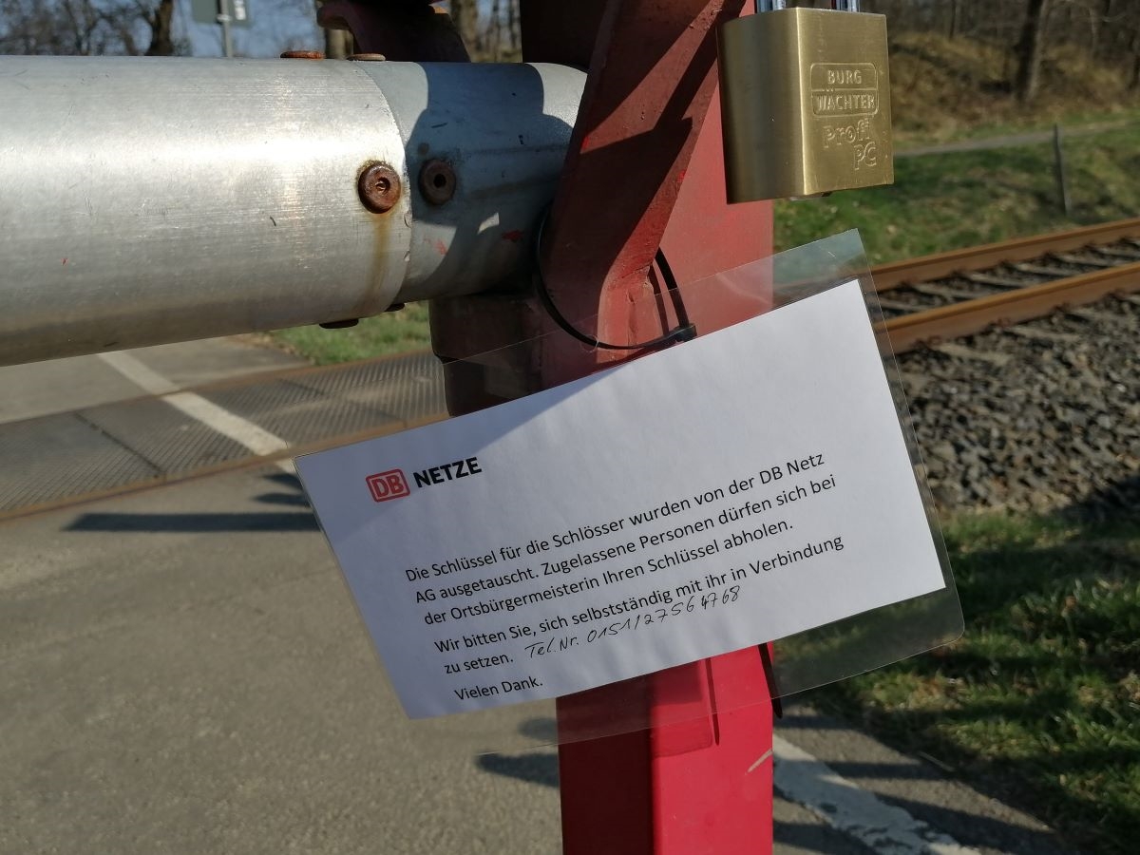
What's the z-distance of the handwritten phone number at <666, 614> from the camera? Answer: 61.9 centimeters
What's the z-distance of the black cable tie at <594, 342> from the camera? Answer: 61.1 centimeters
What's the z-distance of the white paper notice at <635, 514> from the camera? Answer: 61.1 centimeters
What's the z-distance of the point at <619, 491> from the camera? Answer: 60.9 centimeters
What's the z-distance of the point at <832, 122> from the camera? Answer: 59.0 centimeters
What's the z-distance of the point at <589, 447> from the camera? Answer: 60.7 centimeters
